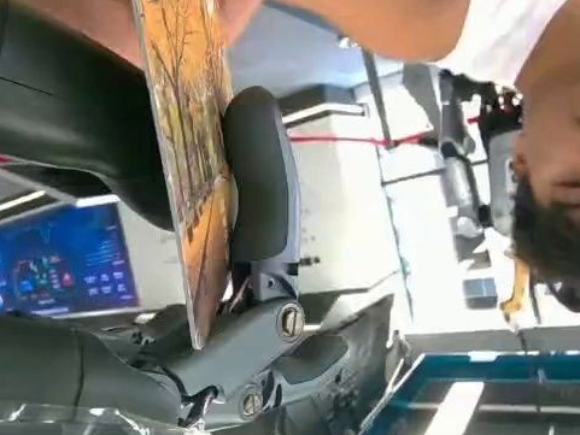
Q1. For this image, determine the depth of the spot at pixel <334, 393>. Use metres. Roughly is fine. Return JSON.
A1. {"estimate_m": 3.1}

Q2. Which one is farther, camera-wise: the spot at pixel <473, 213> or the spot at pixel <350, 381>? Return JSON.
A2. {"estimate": "spot at pixel <350, 381>"}

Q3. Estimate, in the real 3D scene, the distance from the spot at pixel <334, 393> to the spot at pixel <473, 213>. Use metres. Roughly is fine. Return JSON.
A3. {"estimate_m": 1.6}

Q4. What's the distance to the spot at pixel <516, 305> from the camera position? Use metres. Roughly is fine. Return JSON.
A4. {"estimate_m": 1.8}

